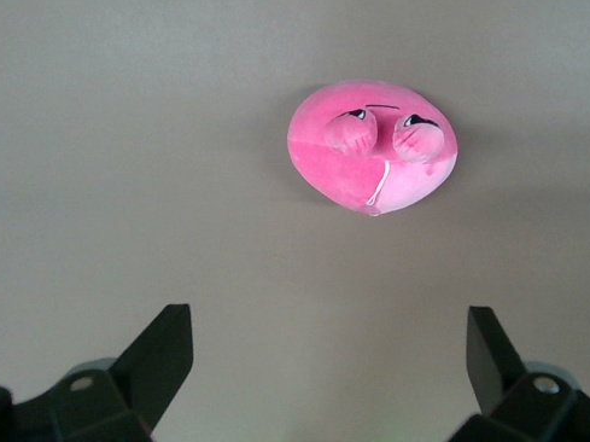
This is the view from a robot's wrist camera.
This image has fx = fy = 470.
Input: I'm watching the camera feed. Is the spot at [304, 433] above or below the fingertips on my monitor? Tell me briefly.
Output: The spot at [304, 433] appears below the fingertips in the picture.
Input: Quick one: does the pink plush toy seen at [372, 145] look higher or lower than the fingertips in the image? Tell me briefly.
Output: In the image, the pink plush toy seen at [372, 145] appears higher than the fingertips.
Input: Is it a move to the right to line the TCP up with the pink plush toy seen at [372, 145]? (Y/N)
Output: Y
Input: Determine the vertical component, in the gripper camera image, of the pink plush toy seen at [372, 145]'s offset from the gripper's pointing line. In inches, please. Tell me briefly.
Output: Just 1.9 inches up.
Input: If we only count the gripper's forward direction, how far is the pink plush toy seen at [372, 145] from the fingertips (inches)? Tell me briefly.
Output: Something like 11.0 inches.
